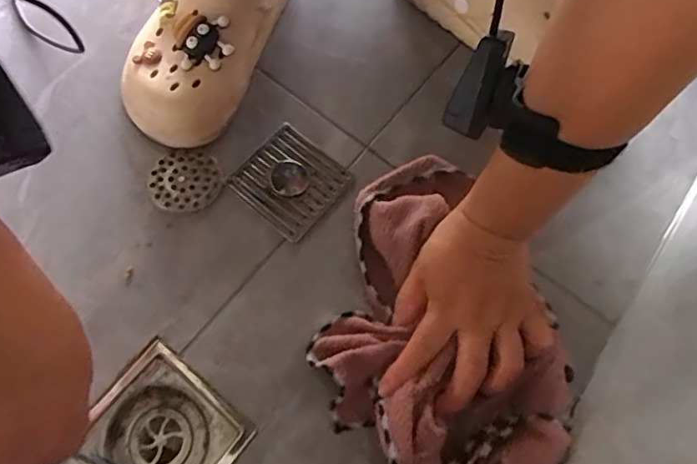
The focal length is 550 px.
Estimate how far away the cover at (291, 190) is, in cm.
46.0
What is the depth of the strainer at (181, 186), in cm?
45.5
